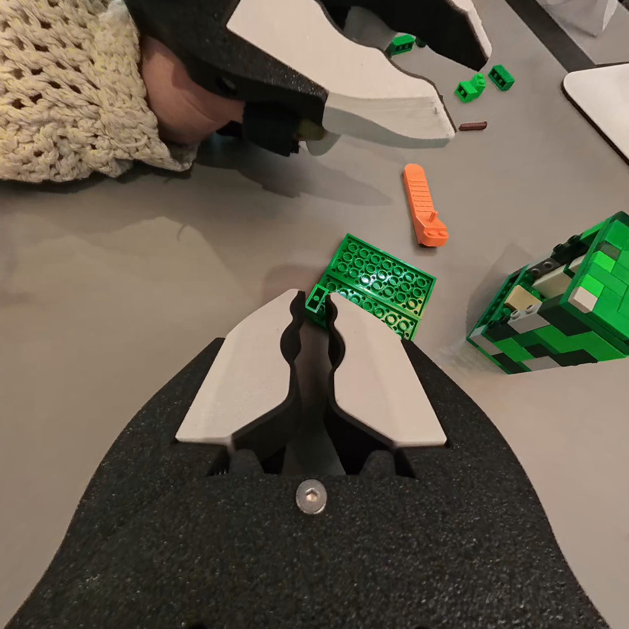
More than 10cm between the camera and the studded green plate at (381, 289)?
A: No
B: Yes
B
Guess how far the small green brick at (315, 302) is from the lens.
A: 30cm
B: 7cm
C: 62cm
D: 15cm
D
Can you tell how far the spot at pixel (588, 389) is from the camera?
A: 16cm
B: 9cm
A
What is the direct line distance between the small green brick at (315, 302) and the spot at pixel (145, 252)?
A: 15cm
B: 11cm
B
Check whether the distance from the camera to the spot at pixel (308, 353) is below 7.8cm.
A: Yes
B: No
B
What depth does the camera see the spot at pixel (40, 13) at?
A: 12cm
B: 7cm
A
